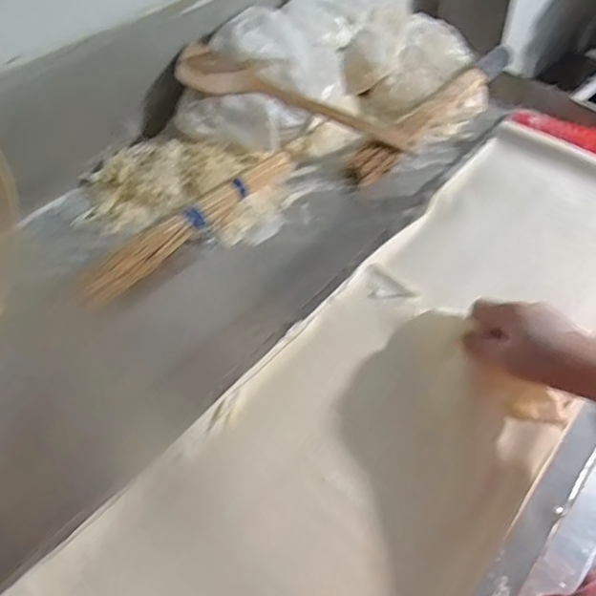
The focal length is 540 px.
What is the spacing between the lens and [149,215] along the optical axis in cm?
78.6

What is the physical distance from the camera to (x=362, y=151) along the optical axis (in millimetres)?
844

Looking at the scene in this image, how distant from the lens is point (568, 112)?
1.040 m

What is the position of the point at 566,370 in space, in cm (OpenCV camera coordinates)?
(20.8, 5.6, 41.8)

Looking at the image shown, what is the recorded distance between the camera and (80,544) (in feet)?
1.348

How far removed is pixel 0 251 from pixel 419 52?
2.500 feet

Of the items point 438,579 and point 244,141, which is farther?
point 244,141

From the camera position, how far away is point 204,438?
462 mm

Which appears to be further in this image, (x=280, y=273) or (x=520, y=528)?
(x=280, y=273)

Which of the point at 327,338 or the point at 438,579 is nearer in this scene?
the point at 438,579

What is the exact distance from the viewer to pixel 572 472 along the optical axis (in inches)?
21.87

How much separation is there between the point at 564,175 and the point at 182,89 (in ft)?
1.801

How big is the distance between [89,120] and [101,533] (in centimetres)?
62.7

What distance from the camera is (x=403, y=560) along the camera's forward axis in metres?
0.409

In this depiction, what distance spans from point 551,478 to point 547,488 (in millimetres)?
13

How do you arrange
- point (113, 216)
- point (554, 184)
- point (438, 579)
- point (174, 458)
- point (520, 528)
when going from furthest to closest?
point (113, 216)
point (554, 184)
point (520, 528)
point (174, 458)
point (438, 579)

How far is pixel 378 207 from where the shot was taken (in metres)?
0.824

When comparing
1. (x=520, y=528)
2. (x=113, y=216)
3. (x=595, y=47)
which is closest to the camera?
(x=520, y=528)

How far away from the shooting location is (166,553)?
41.2cm

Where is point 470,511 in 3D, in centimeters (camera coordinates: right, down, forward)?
(14.1, 17.4, 44.1)

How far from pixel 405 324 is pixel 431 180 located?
0.410 meters

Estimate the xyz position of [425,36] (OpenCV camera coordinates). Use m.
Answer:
(0.233, -0.477, 0.988)

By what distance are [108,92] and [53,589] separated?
678mm
